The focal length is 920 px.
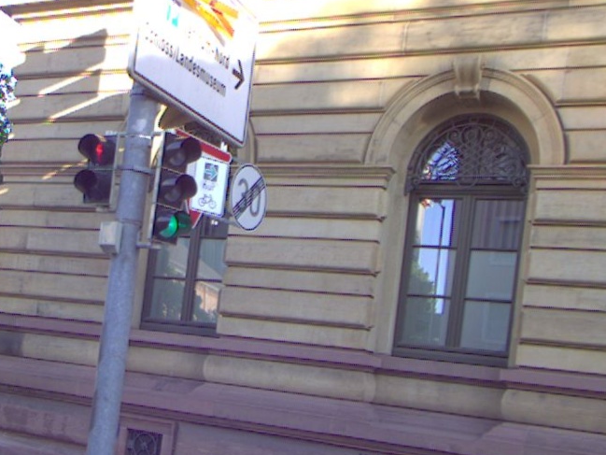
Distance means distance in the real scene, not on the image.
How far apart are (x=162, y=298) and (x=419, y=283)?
3.36 m

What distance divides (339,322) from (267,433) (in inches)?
52.7

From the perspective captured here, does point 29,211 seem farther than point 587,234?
Yes

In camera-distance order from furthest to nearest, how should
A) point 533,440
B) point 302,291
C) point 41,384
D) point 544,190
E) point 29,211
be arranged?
point 29,211 → point 41,384 → point 302,291 → point 544,190 → point 533,440

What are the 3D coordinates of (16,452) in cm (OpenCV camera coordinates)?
(-343, 258, 1052)

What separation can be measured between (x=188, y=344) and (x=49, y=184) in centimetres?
271

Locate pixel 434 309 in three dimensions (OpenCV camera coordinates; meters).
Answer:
(1.34, 0.84, 9.97)

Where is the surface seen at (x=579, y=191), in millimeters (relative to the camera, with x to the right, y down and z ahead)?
(2449, -272, 9097)

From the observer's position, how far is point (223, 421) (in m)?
9.68

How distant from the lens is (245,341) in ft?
32.8

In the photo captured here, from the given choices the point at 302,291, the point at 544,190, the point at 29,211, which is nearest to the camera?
the point at 544,190

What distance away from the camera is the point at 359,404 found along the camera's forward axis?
937 cm

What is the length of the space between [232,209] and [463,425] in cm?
312

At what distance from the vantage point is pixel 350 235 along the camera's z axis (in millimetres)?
9765

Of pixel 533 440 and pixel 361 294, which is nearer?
pixel 533 440

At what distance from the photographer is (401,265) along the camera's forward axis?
1006cm

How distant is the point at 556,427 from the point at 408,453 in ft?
4.37

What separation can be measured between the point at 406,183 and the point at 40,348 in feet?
15.2

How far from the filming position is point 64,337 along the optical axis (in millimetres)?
10757

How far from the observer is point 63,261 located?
11020mm

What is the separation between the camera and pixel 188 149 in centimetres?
709

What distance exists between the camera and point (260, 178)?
881 centimetres

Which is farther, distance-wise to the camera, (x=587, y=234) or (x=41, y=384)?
(x=41, y=384)
